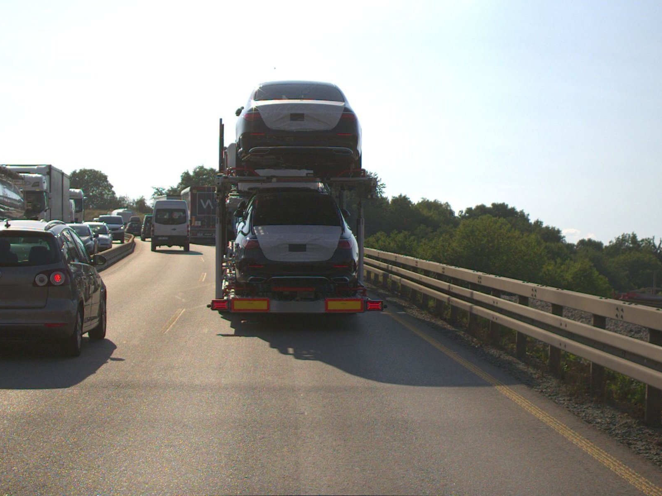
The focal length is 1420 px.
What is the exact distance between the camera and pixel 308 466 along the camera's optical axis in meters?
9.28

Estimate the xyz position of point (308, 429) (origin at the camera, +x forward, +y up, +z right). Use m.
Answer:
(11.01, -1.40, -0.18)

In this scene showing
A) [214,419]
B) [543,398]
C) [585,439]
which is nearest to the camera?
[585,439]

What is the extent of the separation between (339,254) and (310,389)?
6.82 metres

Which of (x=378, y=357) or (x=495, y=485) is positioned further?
(x=378, y=357)

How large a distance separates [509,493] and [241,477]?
5.49ft

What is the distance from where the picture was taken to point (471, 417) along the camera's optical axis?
11.8 metres

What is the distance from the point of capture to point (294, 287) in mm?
22027

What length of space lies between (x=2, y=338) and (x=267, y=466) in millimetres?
6830

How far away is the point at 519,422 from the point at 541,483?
8.65 feet

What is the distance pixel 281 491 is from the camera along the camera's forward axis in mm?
8296

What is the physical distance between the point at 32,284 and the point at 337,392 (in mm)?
3944

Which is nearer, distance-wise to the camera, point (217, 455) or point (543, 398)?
point (217, 455)

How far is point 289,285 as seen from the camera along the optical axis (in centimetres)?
2262

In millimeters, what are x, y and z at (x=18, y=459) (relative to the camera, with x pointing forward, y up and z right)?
(9315, -1387, -2055)

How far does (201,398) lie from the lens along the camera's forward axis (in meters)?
12.8

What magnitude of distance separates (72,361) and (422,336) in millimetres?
6023

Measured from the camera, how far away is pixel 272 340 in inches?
765

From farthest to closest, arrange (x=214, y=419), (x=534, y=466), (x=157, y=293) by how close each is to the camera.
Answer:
(x=157, y=293), (x=214, y=419), (x=534, y=466)

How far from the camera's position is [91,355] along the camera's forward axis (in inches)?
659

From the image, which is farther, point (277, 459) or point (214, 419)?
point (214, 419)

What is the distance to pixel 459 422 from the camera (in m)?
11.5

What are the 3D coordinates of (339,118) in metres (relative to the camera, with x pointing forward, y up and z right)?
(20.21, 1.83, 0.12)
